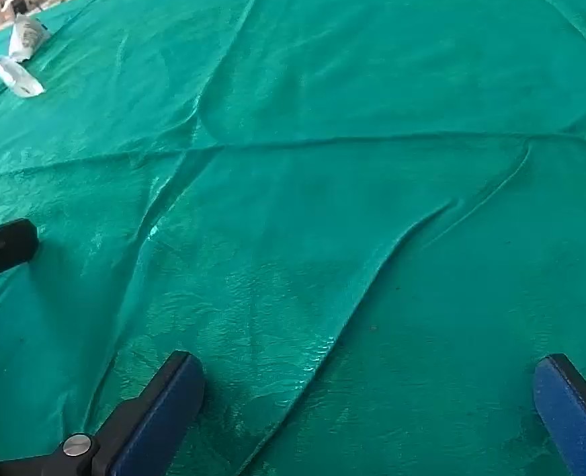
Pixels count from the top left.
For this image, determine the depth of the surface at 440,413.
a: 9.9 centimetres
b: 17.2 centimetres
c: 3.3 centimetres
d: 5.7 centimetres
a
How far does the camera sit from the surface at 248,323?
a: 12.5 centimetres
b: 20.5 centimetres
a
distance the surface at 330,347 and the surface at 176,172
a: 6.6 centimetres
b: 16.1 centimetres
c: 10.3 centimetres
c
How far does the surface at 440,413 sit from the surface at 533,364?
a: 3.2 centimetres
b: 2.0 centimetres
c: 7.7 centimetres
d: 4.9 centimetres
a
need distance the surface at 438,353 to the surface at 154,199
a: 41.0 centimetres
b: 12.3 centimetres
c: 22.5 centimetres
b
Work out how far the surface at 154,199 is from the camera's viewpoint.
a: 31.3 centimetres
b: 16.5 centimetres
b
